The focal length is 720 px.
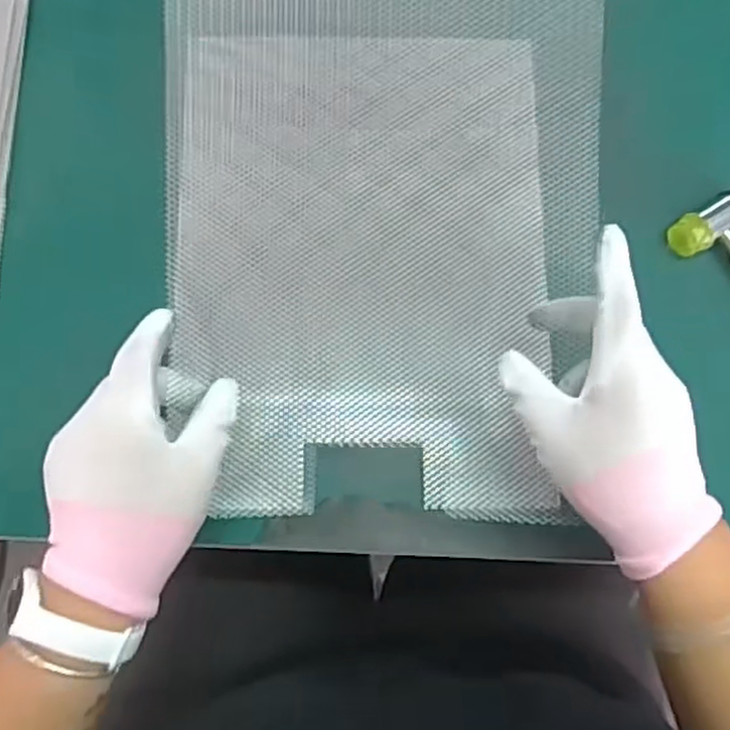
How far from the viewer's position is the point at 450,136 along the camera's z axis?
434 mm

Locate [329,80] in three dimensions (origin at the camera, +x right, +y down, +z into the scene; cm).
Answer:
(-2.1, -16.9, 42.4)

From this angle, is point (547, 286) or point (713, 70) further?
point (713, 70)

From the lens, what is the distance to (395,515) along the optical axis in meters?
0.46

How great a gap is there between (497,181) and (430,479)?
189 mm

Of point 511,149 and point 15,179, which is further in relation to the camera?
point 15,179

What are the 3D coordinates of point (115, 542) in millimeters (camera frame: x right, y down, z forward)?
(-128, 91, 371)

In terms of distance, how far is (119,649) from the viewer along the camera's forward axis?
0.36 metres

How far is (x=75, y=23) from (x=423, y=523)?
0.42 meters

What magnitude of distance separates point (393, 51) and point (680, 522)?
30.3 centimetres

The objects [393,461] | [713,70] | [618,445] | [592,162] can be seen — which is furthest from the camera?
[713,70]

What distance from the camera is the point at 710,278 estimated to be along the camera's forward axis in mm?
490

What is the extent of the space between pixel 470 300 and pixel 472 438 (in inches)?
3.38

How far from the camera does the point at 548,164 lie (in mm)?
427

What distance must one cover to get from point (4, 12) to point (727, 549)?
56.9 cm

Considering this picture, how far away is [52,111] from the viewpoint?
501mm

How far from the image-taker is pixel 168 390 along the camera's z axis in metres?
0.41

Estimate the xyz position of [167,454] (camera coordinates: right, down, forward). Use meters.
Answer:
(-0.102, 0.046, 0.372)

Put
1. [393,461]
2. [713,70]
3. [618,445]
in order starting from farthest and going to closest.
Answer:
[713,70] > [393,461] > [618,445]

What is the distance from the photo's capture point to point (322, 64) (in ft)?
1.39

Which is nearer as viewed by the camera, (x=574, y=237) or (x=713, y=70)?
(x=574, y=237)

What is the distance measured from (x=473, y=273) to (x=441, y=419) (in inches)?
3.67

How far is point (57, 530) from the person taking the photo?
37.6 centimetres
